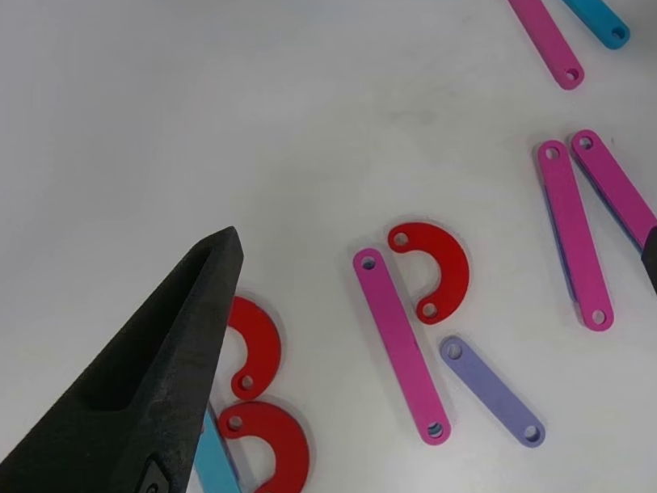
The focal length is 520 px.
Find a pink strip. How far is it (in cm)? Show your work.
Pixel: (368, 264)
Opposite edges: (364, 250), (440, 443)
Size in the image = √((440 - 364)² + (443 - 250)²) = 207 px
Actual size ≈ 13.0 cm
Distance from the camera = focal length × actual size / size in the image = 520 × 13.0 / 207 = 32.7 cm
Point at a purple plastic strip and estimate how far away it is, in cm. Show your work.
Pixel: (462, 360)
Opposite edges: (443, 339), (540, 443)
Size in the image = √((540 - 443)² + (443 - 339)²) = 142 px
Actual size ≈ 9.0 cm
Distance from the camera = focal length × actual size / size in the image = 520 × 9.0 / 142 = 33.0 cm
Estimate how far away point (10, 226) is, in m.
0.34
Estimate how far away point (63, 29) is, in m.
0.36
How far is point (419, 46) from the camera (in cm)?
37.1
